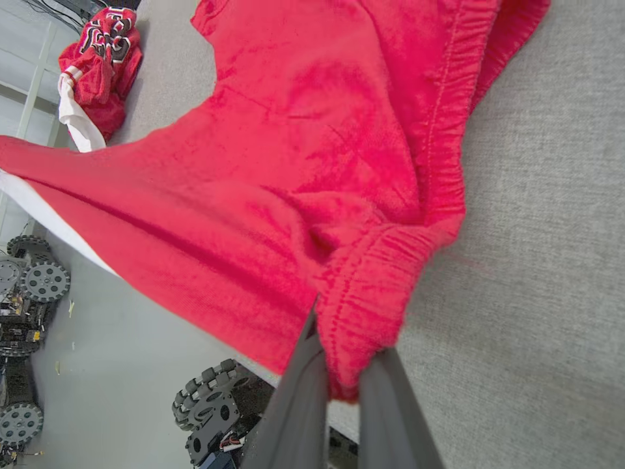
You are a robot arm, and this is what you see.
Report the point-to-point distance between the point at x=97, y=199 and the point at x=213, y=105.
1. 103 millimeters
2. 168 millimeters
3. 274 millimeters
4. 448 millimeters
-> 1.
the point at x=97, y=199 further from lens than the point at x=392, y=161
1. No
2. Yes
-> 2.
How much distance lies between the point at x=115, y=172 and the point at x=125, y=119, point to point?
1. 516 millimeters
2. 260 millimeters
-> 2.
